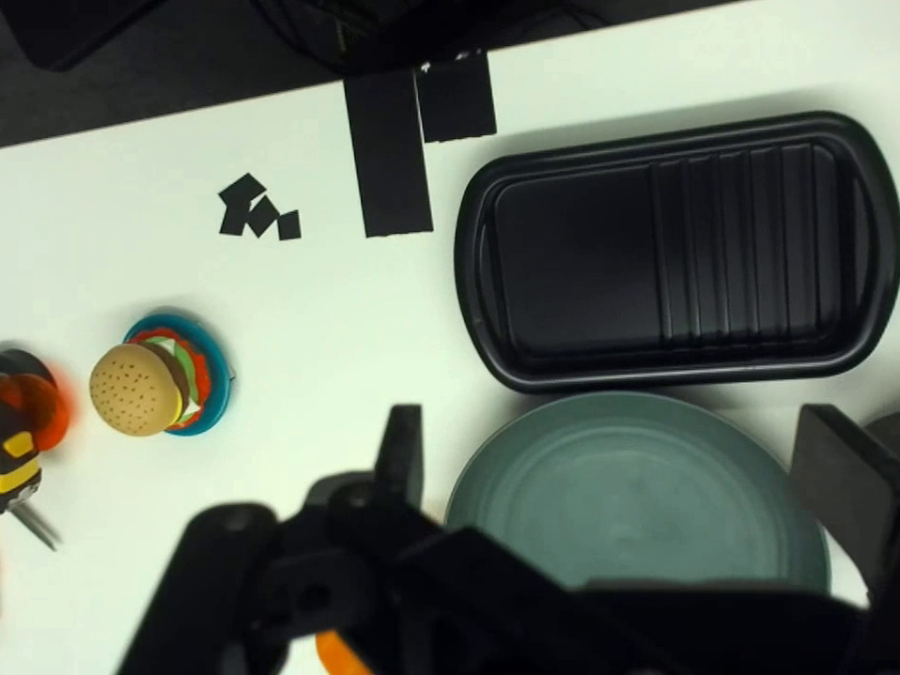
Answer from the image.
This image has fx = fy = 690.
The way the toy burger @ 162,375 must go, vertically in the frame, to land at the small round teal plate @ 621,485 is down.
To be horizontally centred in the photo, the small round teal plate @ 621,485 would need to move left.
In the frame, the small round teal plate @ 621,485 relative to the toy burger is on the right.
